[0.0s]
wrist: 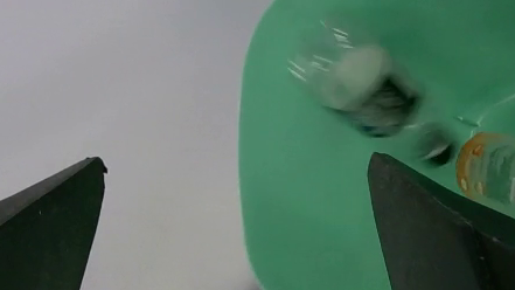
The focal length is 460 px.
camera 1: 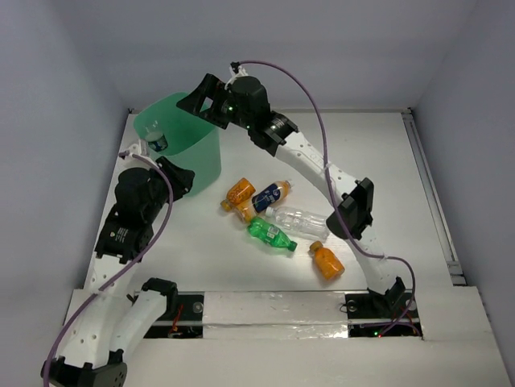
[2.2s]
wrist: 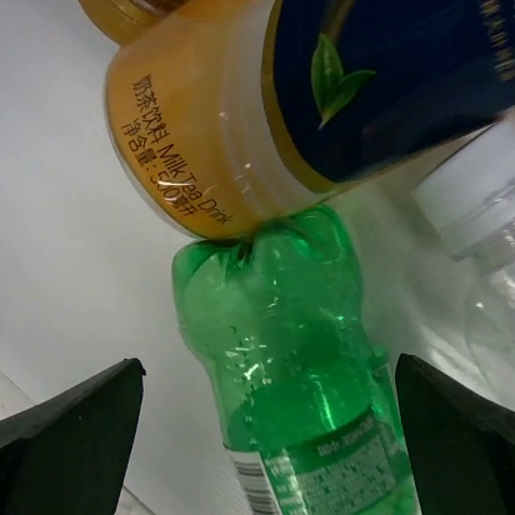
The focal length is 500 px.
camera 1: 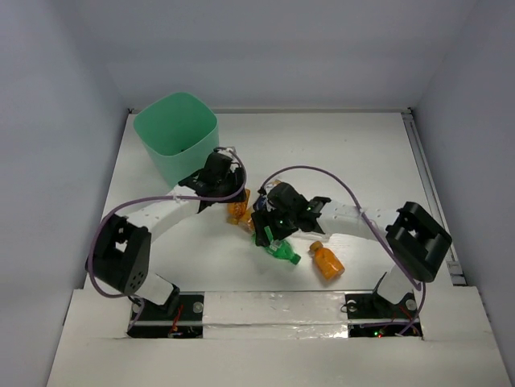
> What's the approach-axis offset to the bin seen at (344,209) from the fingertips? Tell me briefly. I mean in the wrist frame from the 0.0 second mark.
6.8 centimeters.
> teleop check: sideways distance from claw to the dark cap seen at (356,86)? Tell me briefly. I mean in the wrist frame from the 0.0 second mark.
Roughly 8.1 centimeters right.
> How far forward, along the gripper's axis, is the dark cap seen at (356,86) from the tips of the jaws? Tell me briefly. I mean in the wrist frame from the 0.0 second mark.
Around 14.4 centimeters to go.
